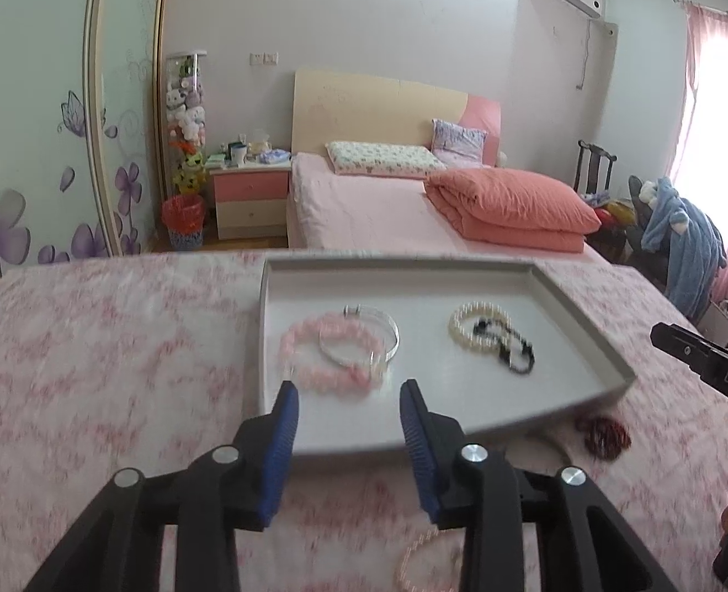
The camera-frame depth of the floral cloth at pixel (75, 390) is 0.19 metres.
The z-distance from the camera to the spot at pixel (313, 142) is 1.99 metres.
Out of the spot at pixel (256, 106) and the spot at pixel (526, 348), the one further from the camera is the spot at pixel (256, 106).
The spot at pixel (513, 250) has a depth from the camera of 1.25 metres.
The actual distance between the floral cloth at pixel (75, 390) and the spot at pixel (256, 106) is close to 2.12 metres.
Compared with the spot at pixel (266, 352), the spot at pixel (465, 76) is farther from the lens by 1.74 metres.
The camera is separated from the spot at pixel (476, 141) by 2.11 metres.
